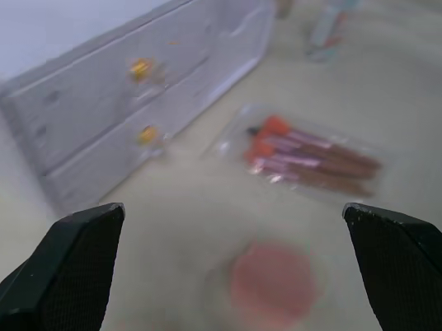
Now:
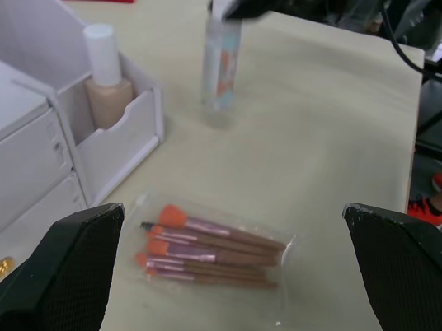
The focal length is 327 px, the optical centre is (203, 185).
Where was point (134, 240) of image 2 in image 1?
[242, 141]
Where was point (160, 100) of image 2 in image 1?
[272, 18]
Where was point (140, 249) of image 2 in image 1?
[247, 148]
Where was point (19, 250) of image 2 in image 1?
[156, 124]
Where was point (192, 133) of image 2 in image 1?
[286, 61]
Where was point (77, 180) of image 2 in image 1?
[206, 73]
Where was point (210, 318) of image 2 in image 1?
[314, 211]
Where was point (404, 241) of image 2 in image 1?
on the gripper
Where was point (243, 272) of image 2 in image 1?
[342, 180]
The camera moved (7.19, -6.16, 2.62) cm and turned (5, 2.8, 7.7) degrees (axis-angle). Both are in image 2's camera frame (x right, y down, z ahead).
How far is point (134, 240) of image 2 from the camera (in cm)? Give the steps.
Same point in image 1: (242, 141)
Lens distortion: small
With the camera's turn undone = (242, 141) rotated by (-5, -2.8, -7.7) degrees = (221, 166)
Shift in x = 221 - 134 = 87 px
Pixels from centre = 221 - 203 = 18 px
Depth = (focal length × move right - pixels from centre × move ahead) / shift = (327 × 7.19 - 18 × 2.62) / 87 = (2351.13 - 47.16) / 87 = 2303.97 / 87 = 26.5 cm
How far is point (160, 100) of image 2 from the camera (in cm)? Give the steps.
Same point in image 1: (272, 18)
Lens distortion: small
With the camera's turn undone = (272, 18) rotated by (-5, -2.8, -7.7) degrees = (233, 47)
Shift in x = 233 - 160 = 73 px
Pixels from centre = 233 - 203 = 30 px
Depth = (focal length × move right - pixels from centre × move ahead) / shift = (327 × 7.19 - 30 × 2.62) / 73 = (2351.13 - 78.6) / 73 = 2272.53 / 73 = 31.1 cm
